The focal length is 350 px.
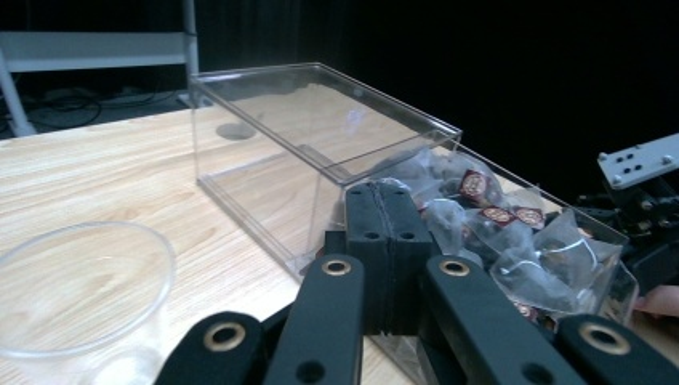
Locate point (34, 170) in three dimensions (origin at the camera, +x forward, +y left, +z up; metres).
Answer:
(0.325, 0.288, 0.021)

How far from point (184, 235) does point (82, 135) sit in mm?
205

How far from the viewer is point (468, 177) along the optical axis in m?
0.260

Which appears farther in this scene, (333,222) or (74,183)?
(74,183)

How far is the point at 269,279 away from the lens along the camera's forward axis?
0.274 metres

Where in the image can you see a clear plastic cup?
(79, 292)

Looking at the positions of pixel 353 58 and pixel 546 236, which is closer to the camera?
pixel 546 236

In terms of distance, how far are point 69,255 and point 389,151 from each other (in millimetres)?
204

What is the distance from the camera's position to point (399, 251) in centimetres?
8.1

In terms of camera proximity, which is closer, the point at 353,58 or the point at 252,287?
the point at 252,287

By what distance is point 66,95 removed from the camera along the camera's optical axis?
1660 mm

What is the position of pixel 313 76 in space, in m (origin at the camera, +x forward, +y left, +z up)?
(0.391, 0.030, 0.131)

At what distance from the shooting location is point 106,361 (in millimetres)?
135

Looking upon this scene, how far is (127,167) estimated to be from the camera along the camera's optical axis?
354mm

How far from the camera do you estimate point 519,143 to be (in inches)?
31.48

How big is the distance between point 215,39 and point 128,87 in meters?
0.530

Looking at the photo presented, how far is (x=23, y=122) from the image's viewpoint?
4.275 ft

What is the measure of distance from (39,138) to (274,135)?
0.302 m
